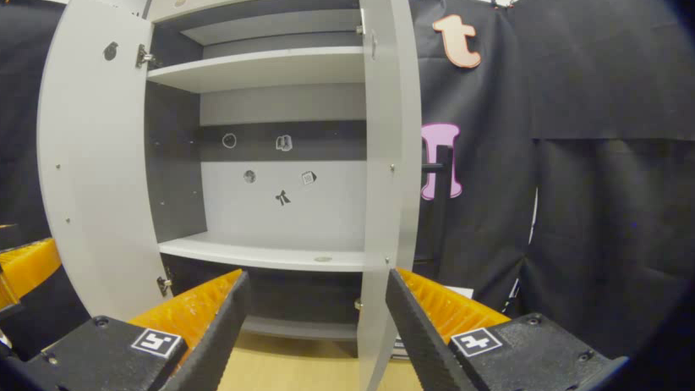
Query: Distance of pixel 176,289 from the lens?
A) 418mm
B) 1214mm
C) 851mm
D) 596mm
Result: D)
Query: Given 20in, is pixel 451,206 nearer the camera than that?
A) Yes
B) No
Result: B)
